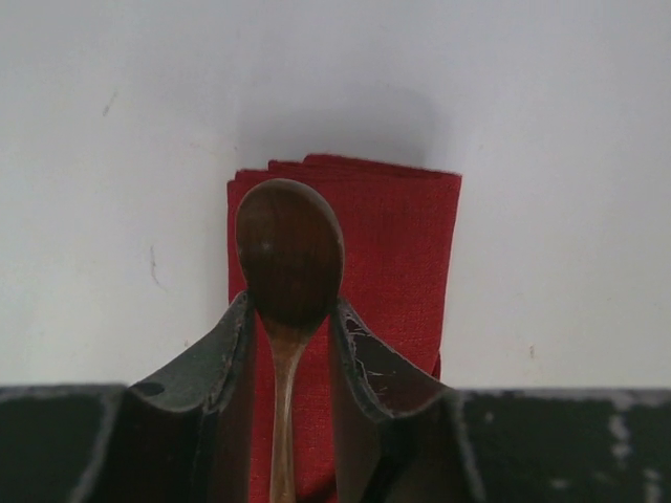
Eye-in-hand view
In the real scene, the spot at column 70, row 343 and the spot at column 436, row 330 are separated by 17.2 centimetres, point to point.
In the real scene, the spot at column 103, row 310 and the spot at column 188, row 66 are separated by 11.9 centimetres, point to point.
In the real scene, the spot at column 15, row 332 and the spot at column 512, row 62 are separated by 25.9 centimetres, point to point.
The depth at the spot at column 512, row 62 is 19.1 centimetres.
